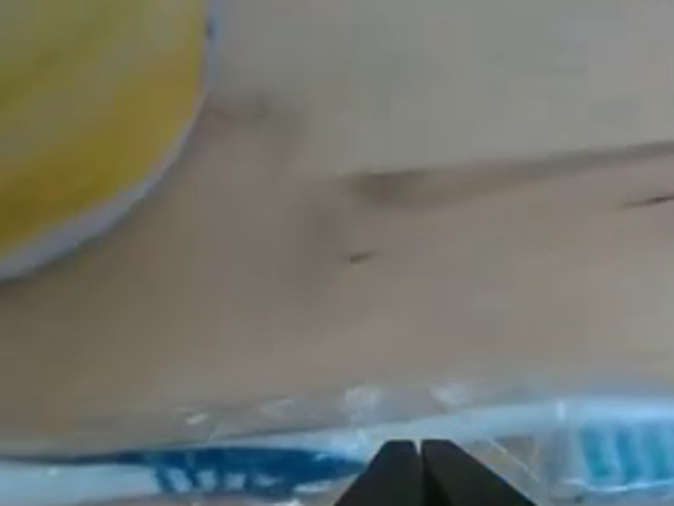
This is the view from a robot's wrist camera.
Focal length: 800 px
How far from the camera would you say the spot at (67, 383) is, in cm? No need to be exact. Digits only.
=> 13
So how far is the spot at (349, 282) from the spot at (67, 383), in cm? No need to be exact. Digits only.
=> 5
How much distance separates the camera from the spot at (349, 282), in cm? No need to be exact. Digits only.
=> 15
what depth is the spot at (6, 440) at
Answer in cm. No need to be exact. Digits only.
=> 13
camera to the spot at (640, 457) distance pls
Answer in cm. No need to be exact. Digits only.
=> 15
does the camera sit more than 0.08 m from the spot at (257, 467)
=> yes
